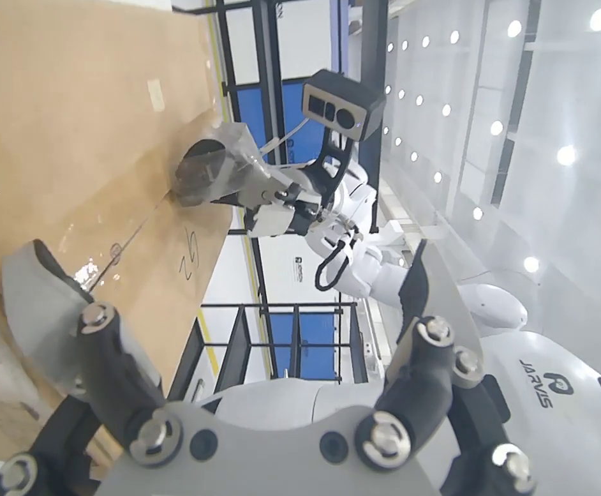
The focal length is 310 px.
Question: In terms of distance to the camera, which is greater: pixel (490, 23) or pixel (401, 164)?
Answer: pixel (401, 164)

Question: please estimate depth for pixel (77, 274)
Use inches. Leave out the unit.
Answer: 4.8

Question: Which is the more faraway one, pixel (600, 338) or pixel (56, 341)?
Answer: pixel (600, 338)

